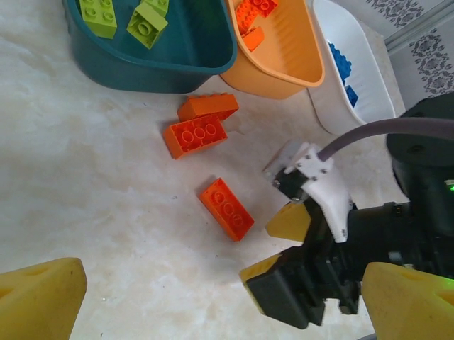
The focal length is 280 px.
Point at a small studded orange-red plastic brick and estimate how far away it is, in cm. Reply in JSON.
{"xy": [218, 198], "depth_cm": 29.9}
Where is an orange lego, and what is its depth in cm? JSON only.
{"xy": [196, 134], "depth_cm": 29.1}
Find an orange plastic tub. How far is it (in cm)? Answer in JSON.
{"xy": [284, 66], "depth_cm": 44.6}
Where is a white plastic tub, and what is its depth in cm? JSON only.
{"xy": [339, 28], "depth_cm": 54.2}
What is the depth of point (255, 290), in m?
0.222
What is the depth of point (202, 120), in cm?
30.5
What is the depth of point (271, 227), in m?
0.312
